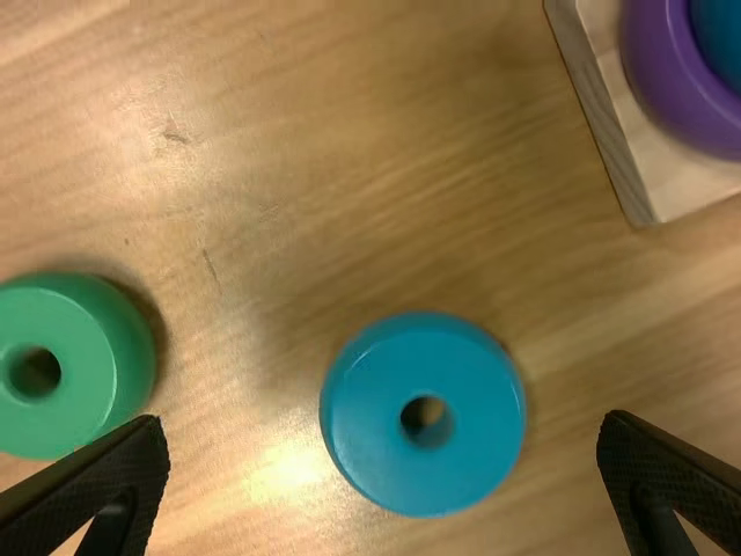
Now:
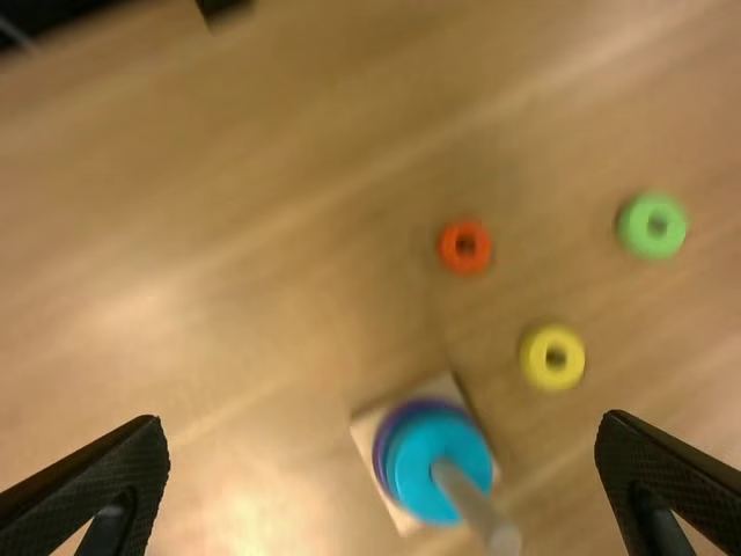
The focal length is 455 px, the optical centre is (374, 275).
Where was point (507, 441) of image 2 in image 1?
out of view
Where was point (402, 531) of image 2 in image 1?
[658, 218]
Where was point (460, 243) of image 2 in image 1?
out of view
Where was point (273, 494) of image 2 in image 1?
[346, 132]
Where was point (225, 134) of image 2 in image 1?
out of view
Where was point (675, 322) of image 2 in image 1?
out of view
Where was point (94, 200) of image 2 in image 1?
out of view
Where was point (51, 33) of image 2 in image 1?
out of view
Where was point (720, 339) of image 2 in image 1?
out of view
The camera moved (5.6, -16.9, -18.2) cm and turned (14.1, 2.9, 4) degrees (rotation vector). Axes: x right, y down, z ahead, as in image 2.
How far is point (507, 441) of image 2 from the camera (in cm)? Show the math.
Match in image 1: out of view, so can't triangulate
Depth ≈ 34.7 cm
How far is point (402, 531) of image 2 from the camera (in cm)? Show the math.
Match in image 1: (658, 218)
Lens distortion: small
With the camera's turn undone = (658, 218) rotated by (-14.1, -2.9, -4) degrees = (625, 312)
Parallax in x = 625 − 402 = 223 px
Pixels from centre = 625 − 374 = 251 px
Depth = (focal length × move right − pixels from centre × move ahead) ÷ parallax = (455 × 5.6 − 251 × (-18.2)) ÷ 223 = (2548 − (-4568.2)) ÷ 223 = 7116.2 ÷ 223 = 31.9 cm
